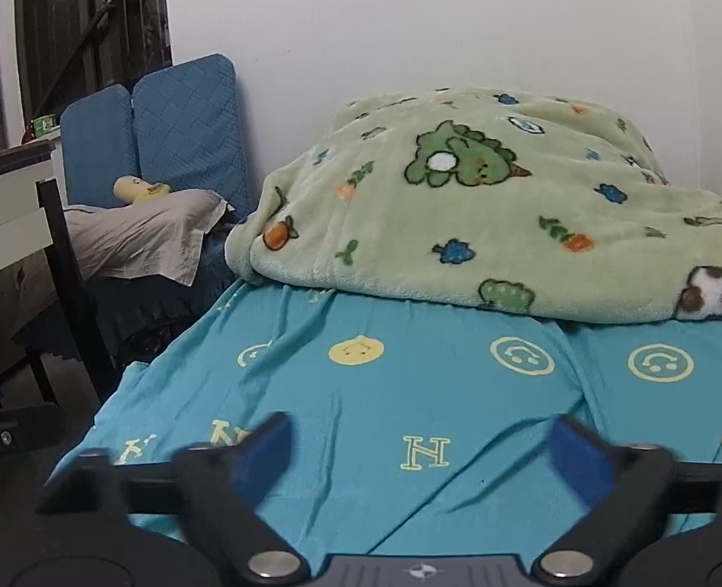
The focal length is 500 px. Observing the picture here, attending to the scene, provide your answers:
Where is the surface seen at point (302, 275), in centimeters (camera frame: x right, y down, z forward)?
(-8.8, -2.7, 74.8)

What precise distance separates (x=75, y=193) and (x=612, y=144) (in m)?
1.50

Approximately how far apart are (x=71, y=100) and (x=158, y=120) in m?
0.60

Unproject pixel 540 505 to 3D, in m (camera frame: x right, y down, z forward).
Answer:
(0.125, 0.154, 0.320)

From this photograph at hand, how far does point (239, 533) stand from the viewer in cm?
6.6

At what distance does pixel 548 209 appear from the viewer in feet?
2.14

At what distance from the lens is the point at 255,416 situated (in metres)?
0.47

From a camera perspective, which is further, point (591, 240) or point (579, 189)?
point (579, 189)

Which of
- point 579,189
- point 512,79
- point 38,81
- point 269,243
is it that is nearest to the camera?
point 579,189

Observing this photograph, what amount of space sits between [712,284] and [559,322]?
0.20m

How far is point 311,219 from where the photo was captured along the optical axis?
0.78 m

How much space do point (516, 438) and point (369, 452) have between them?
4.85 inches

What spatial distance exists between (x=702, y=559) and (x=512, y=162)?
748 millimetres

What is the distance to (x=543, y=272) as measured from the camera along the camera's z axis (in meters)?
0.59

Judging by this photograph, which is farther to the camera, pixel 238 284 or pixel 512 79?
pixel 512 79

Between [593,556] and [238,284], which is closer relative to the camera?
[593,556]

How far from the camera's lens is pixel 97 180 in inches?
52.23

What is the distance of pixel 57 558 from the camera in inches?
2.05

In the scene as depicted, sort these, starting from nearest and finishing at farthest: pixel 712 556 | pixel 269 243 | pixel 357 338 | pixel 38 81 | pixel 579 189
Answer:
1. pixel 712 556
2. pixel 357 338
3. pixel 579 189
4. pixel 269 243
5. pixel 38 81

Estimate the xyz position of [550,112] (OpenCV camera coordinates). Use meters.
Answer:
(0.400, -0.397, 0.976)

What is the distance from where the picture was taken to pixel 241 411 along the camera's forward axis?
46.7 centimetres

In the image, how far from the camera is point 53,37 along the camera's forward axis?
1.46 m

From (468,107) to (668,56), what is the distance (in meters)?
0.64
